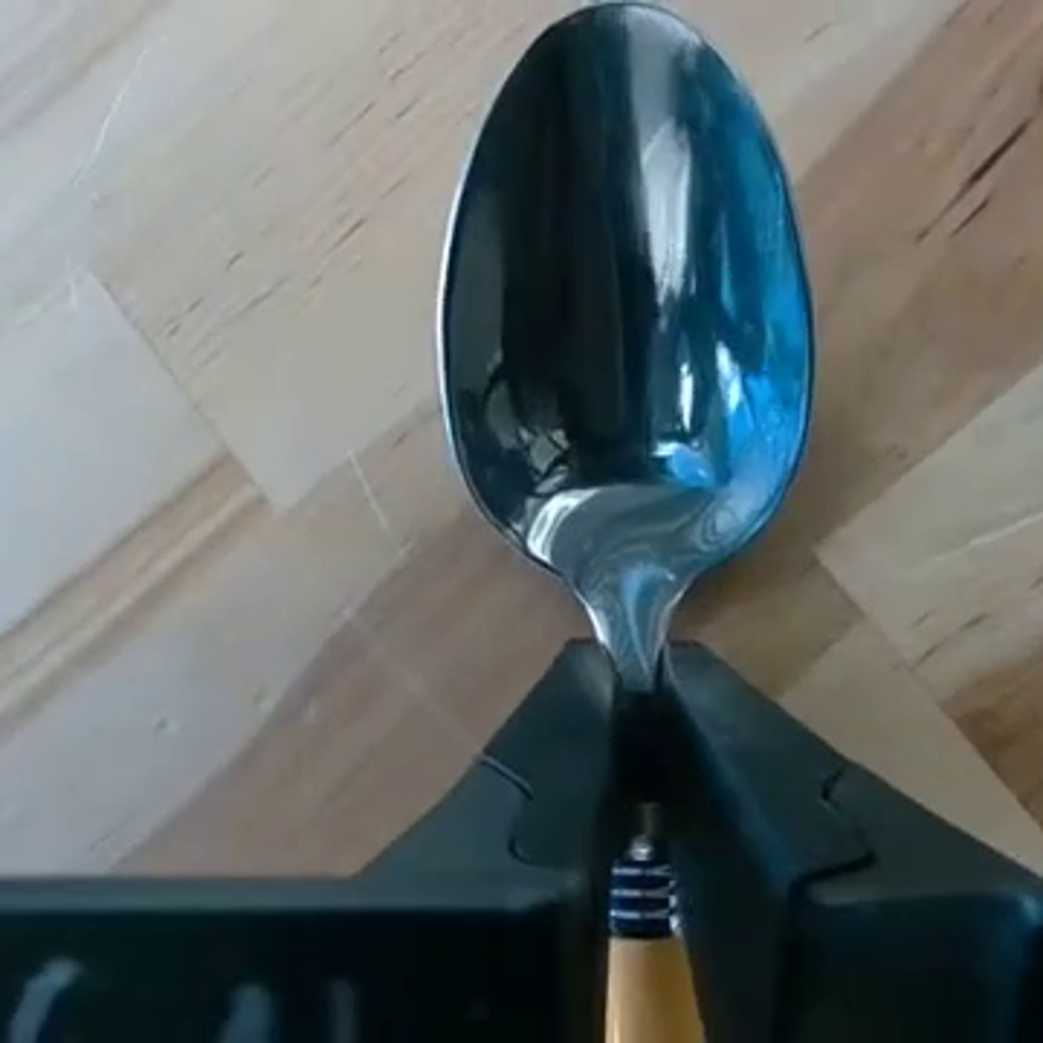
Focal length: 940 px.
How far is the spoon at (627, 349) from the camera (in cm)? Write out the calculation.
Real span ≈ 3.9 cm
Opposite edges: (441, 349), (809, 349)
Span in the image = 809 − 441 = 368 px
Distance = focal length × real span ÷ span in the image = 940 × 3.9 ÷ 368 = 10.0 cm
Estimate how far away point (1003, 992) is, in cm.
3.7
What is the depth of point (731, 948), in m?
0.07
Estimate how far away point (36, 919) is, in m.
0.03
